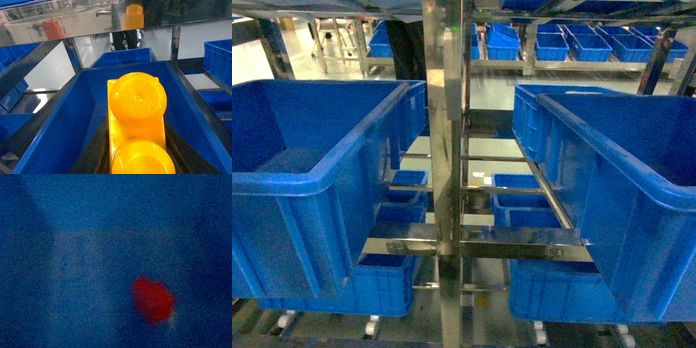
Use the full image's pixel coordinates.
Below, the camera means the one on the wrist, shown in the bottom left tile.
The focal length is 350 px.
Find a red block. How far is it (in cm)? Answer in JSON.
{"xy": [153, 299], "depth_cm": 42.2}
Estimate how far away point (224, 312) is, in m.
0.444
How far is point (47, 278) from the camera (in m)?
0.508
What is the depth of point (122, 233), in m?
0.587
